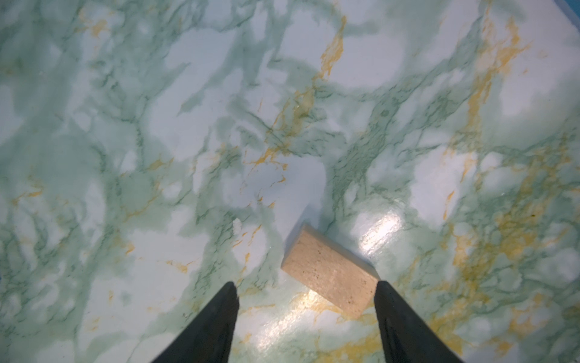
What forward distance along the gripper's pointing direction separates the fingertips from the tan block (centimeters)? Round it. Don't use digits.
Three centimetres
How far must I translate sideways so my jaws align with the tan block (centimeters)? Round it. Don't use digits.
Right one centimetre
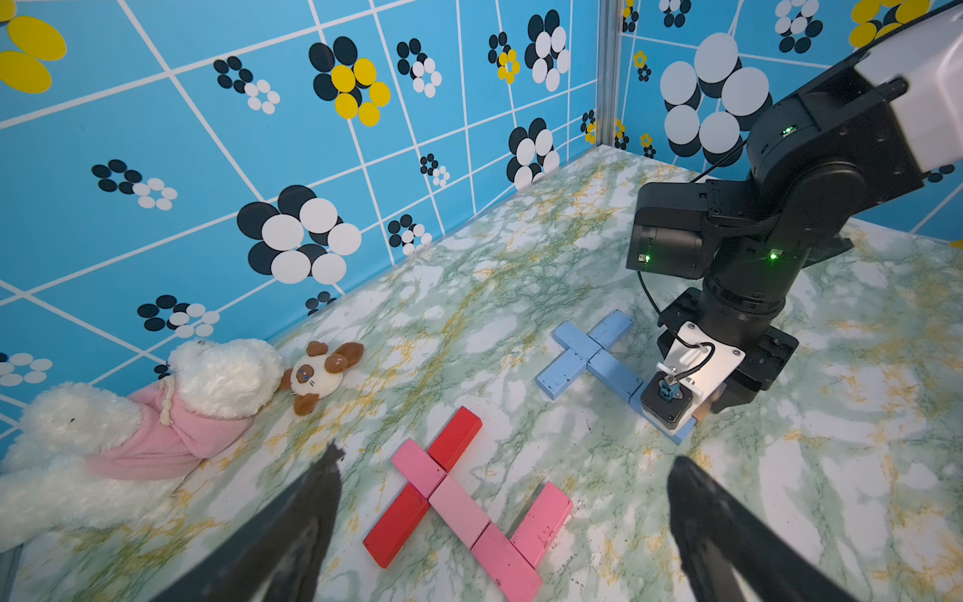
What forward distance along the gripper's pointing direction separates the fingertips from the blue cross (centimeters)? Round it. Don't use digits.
Twenty-nine centimetres
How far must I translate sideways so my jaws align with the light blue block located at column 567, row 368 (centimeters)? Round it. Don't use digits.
Right nine centimetres
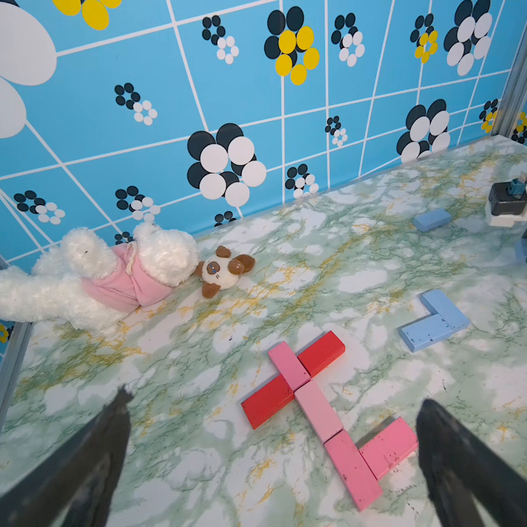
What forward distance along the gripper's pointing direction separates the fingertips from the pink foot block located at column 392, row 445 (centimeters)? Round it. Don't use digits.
Thirteen centimetres
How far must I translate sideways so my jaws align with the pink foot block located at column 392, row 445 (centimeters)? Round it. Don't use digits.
Right thirteen centimetres
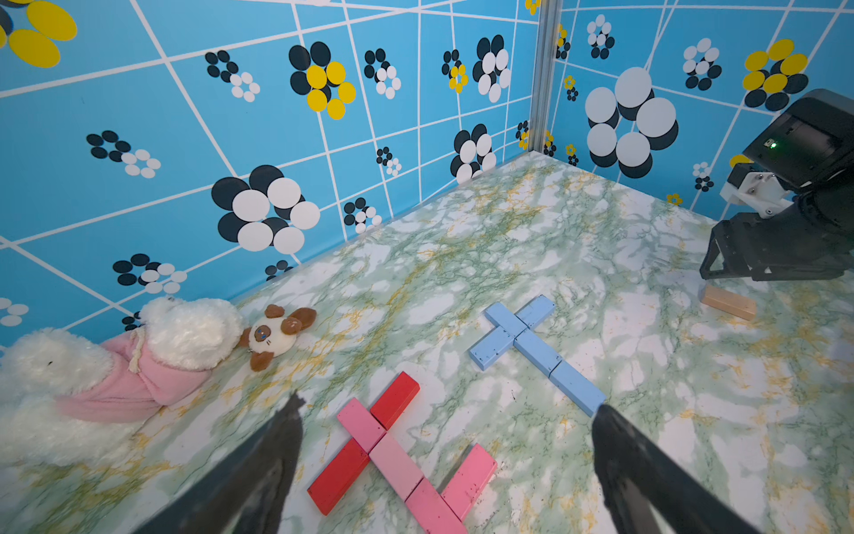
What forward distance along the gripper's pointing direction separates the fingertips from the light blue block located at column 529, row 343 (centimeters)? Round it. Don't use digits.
Twenty-six centimetres
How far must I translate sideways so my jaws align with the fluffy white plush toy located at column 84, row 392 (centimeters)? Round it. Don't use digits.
Left thirty-seven centimetres
